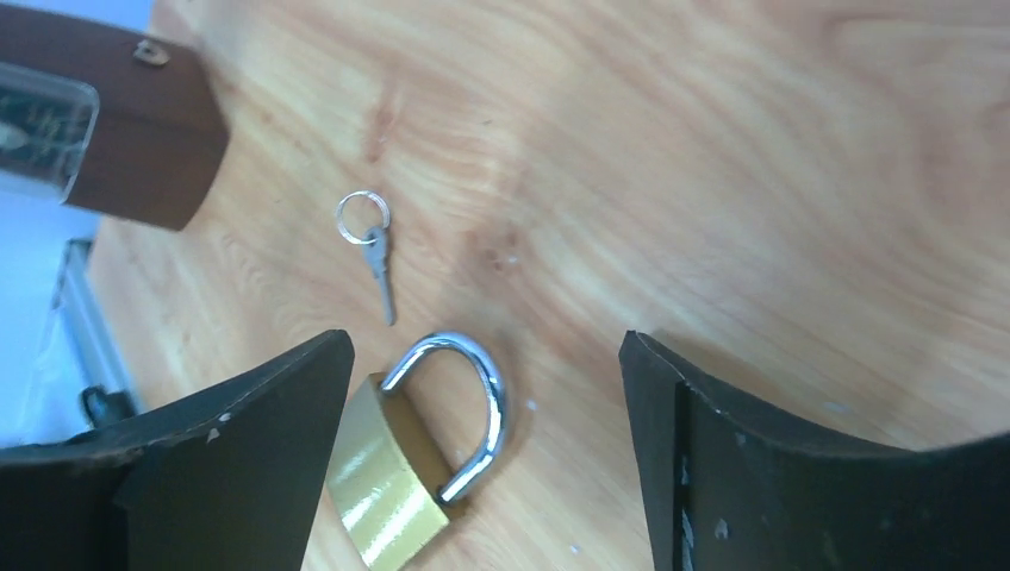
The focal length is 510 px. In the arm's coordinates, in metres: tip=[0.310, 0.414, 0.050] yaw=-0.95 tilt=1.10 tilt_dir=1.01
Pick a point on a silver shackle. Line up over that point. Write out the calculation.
Silver shackle: pixel (447, 339)
Where the gripper would land: (539, 341)
Offset right in the image ≈ -0.037 m
Offset up in the image ≈ 0.000 m
Image right, in the arm's axes = (cos(yaw), sin(yaw)) = (cos(-0.95), sin(-0.95)) = (0.582, -0.813)
Image up, in the arm's axes = (-sin(yaw), cos(yaw)) = (0.813, 0.582)
Move = offset right × image right + offset up × image up = -0.037 × (0.582, -0.813) + 0.000 × (0.813, 0.582) = (-0.022, 0.030) m
New position = tip + move = (0.310, 0.414) + (-0.022, 0.030) = (0.288, 0.444) m
Distance to move = √((-0.022)² + 0.030²) = 0.037 m
Lined up already (within 0.02 m)? 0.037 ≥ 0.02, so no
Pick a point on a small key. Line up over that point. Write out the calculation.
Small key: pixel (376, 250)
Where the gripper would land: (539, 341)
Offset right in the image ≈ -0.082 m
Offset up in the image ≈ 0.039 m
Image right, in the arm's axes = (cos(yaw), sin(yaw)) = (cos(-0.95), sin(-0.95)) = (0.582, -0.813)
Image up, in the arm's axes = (-sin(yaw), cos(yaw)) = (0.813, 0.582)
Move = offset right × image right + offset up × image up = -0.082 × (0.582, -0.813) + 0.039 × (0.813, 0.582) = (-0.016, 0.089) m
New position = tip + move = (0.310, 0.414) + (-0.016, 0.089) = (0.294, 0.503) m
Distance to move = √((-0.016)² + 0.089²) = 0.090 m
Lined up already (within 0.02 m)? 0.090 ≥ 0.02, so no
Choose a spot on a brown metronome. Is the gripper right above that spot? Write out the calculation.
Brown metronome: pixel (113, 131)
Where the gripper would land: (539, 341)
Offset right in the image ≈ -0.239 m
Offset up in the image ≈ 0.114 m
Image right, in the arm's axes = (cos(yaw), sin(yaw)) = (cos(-0.95), sin(-0.95)) = (0.582, -0.813)
Image up, in the arm's axes = (-sin(yaw), cos(yaw)) = (0.813, 0.582)
Move = offset right × image right + offset up × image up = -0.239 × (0.582, -0.813) + 0.114 × (0.813, 0.582) = (-0.046, 0.261) m
New position = tip + move = (0.310, 0.414) + (-0.046, 0.261) = (0.264, 0.675) m
Distance to move = √((-0.046)² + 0.261²) = 0.265 m
Lined up (within 0.02 m)? 0.265 ≥ 0.02, so no
